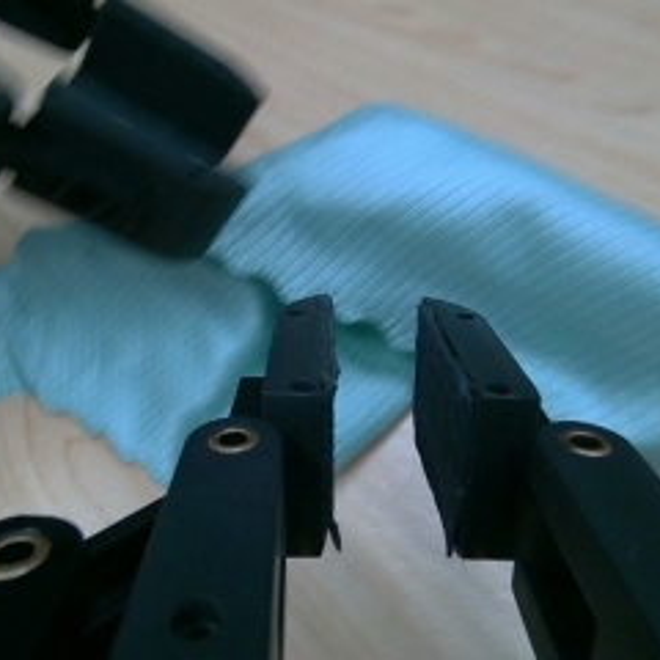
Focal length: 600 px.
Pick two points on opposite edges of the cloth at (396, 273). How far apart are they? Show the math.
Real span ≈ 7.7 cm
Endpoints: (392, 107), (401, 410)
Apparent span = sqrt((401 - 392)^2 + (410 - 107)^2) = 303 px
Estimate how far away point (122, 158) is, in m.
0.115
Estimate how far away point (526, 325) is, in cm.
13.9
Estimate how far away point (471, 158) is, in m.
0.139
